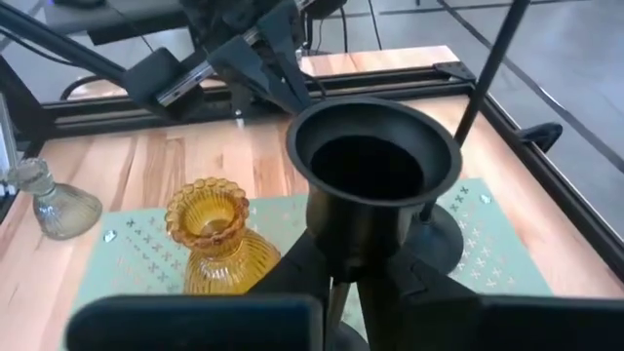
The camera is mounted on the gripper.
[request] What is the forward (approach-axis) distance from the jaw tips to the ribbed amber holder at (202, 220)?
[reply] About 3.5 cm
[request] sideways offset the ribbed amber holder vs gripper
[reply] Left 6.3 cm
